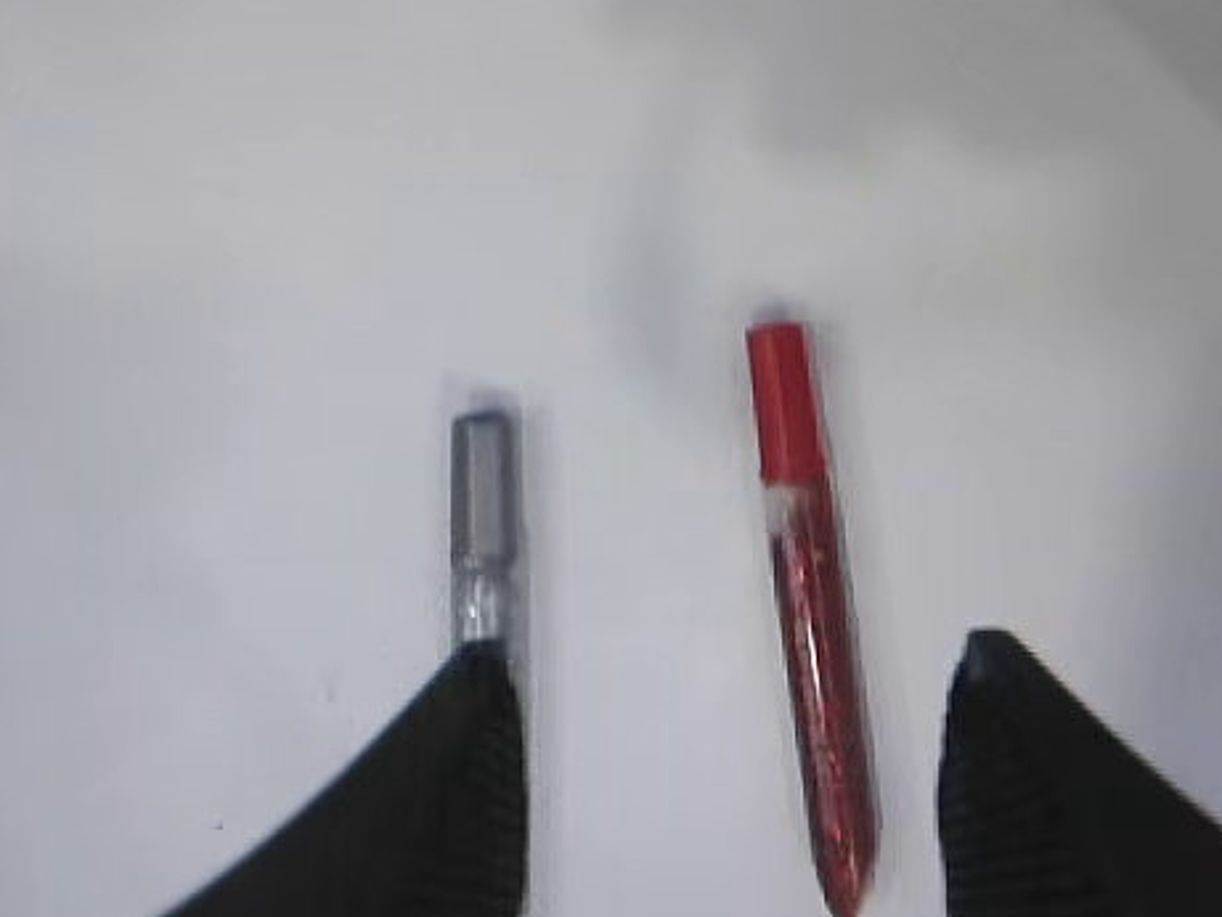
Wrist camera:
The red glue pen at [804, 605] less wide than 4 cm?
yes
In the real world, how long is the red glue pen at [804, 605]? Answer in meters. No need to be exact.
0.12 m
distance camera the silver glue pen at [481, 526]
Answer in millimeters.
268 mm
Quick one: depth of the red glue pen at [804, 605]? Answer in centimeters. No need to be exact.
26 cm
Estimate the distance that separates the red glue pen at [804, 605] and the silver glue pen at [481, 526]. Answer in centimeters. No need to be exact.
7 cm
